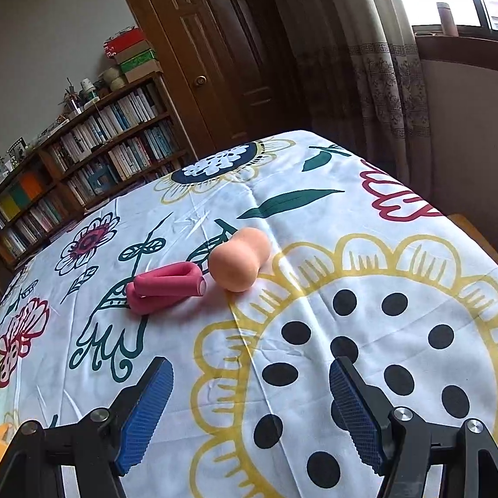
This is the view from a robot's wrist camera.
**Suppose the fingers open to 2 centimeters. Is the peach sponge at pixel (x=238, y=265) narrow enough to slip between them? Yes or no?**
No.

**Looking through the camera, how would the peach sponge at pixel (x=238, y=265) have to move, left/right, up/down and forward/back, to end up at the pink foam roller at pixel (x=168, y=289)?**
Left: 5.5 centimeters; down: 1.7 centimeters; forward: 1.4 centimeters.

